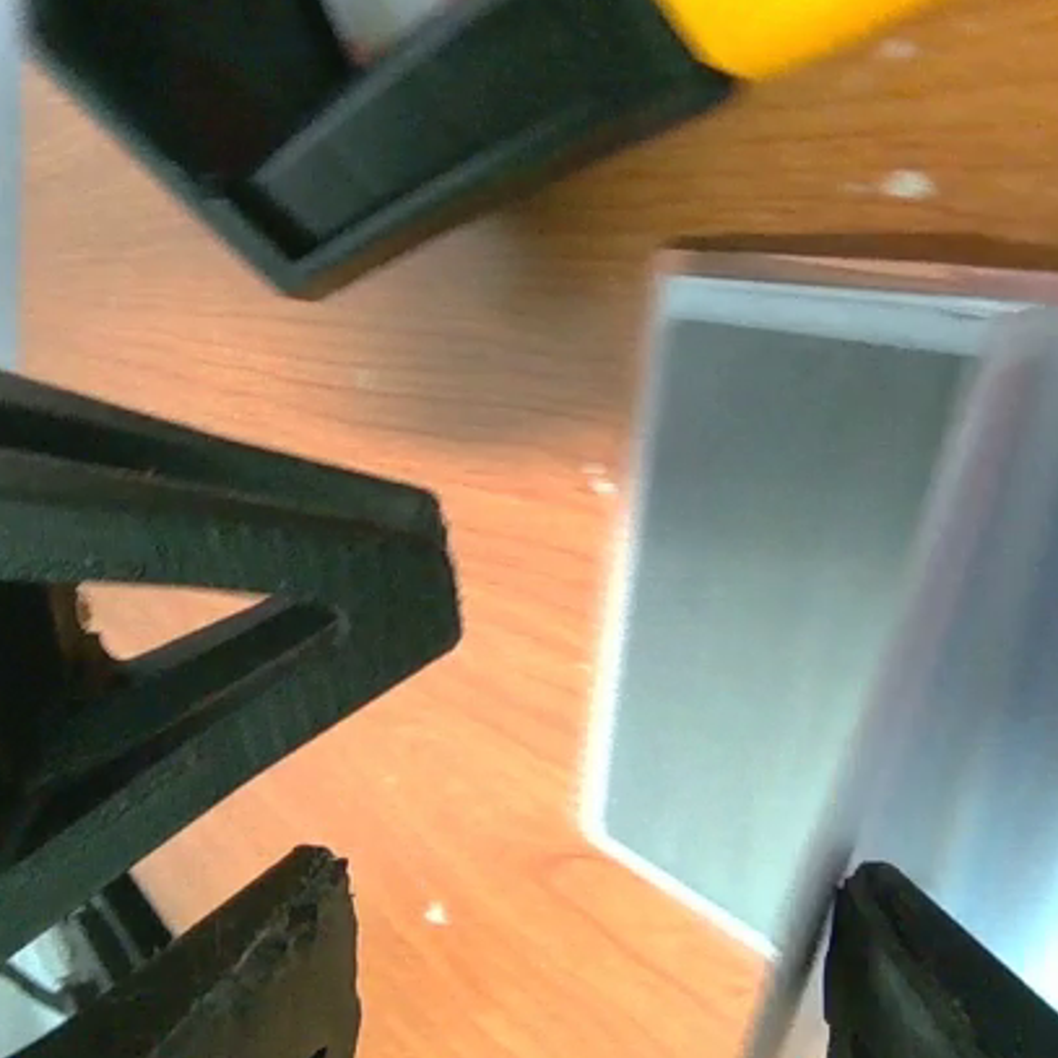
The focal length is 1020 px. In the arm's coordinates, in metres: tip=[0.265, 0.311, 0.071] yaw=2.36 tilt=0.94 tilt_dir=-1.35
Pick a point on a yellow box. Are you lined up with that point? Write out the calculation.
Yellow box: at (757, 3)
Spot straight below the gripper: (913, 798)
Offset right in the image ≈ 0.000 m
Offset up in the image ≈ 0.091 m
Image right, in the arm's axes = (cos(yaw), sin(yaw)) = (cos(2.36), sin(2.36)) = (-0.710, 0.704)
Image up, in the arm's axes = (-sin(yaw), cos(yaw)) = (-0.704, -0.710)
Move = offset right * image right + offset up * image up = 0.000 * (-0.710, 0.704) + 0.091 * (-0.704, -0.710) = (-0.064, -0.065) m
Goal = tip + move = (0.265, 0.311) + (-0.064, -0.065) = (0.201, 0.246) m
Distance to move = sqrt((-0.064)^2 + (-0.065)^2) = 0.091 m
Lined up (within 0.02 m)? 0.091 >= 0.02, so no
